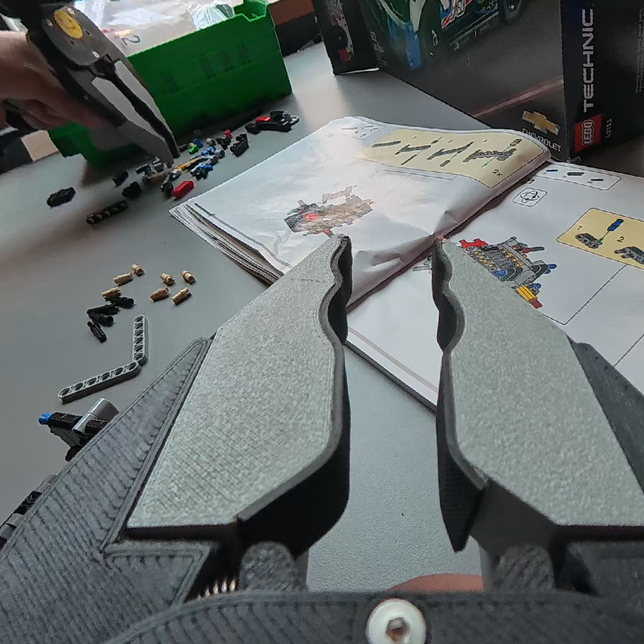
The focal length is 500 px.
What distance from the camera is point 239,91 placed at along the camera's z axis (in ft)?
2.043

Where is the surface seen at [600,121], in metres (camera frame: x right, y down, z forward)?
(0.180, -0.131, 0.288)

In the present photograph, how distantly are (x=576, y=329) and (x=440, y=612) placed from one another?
18.5 centimetres

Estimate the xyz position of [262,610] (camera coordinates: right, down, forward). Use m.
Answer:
(-0.005, 0.029, 0.055)

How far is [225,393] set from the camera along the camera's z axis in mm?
87

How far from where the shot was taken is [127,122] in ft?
1.624

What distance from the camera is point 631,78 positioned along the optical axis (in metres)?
0.274

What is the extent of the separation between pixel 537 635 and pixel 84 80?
53.7 cm

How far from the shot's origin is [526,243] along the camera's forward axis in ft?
0.845

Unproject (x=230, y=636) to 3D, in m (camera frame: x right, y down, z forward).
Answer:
(-0.008, 0.031, 0.054)

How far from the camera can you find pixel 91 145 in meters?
0.625

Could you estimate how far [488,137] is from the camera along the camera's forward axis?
33.3 centimetres

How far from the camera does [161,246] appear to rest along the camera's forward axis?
42.4 centimetres

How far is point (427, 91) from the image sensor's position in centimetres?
48.2
